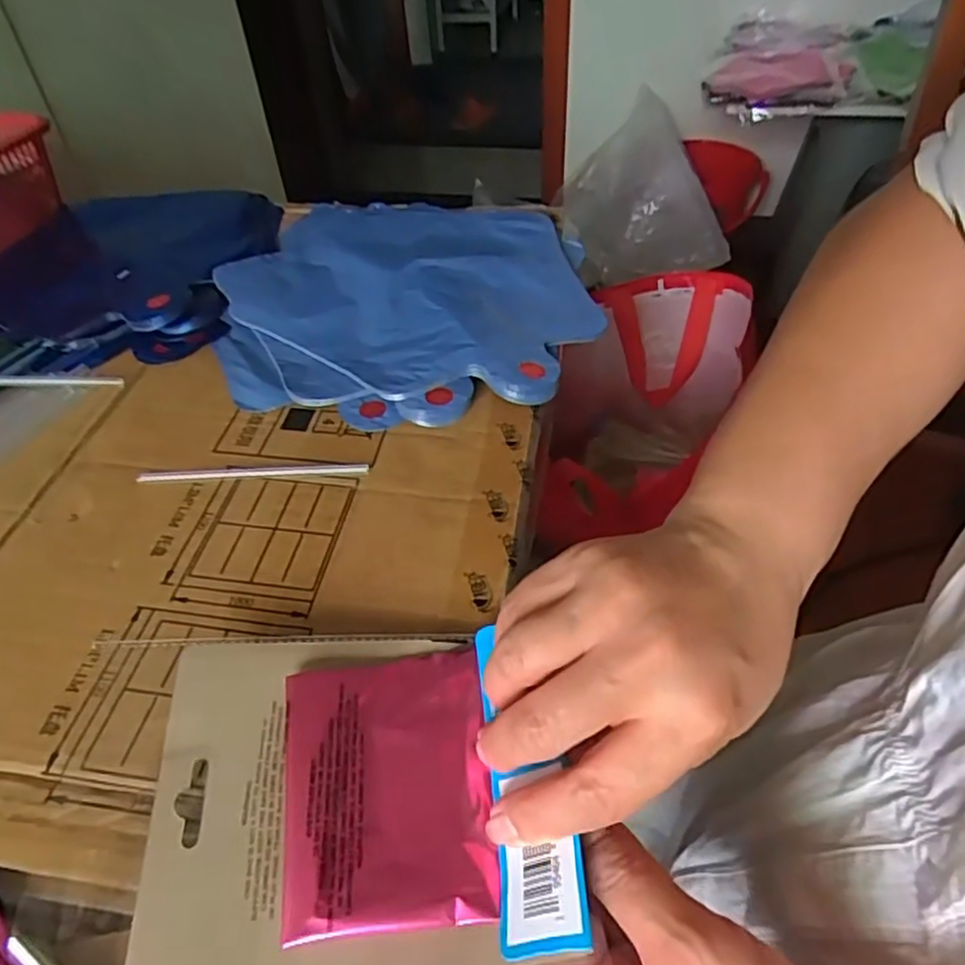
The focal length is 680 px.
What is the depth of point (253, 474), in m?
0.36
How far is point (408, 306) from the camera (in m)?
0.46
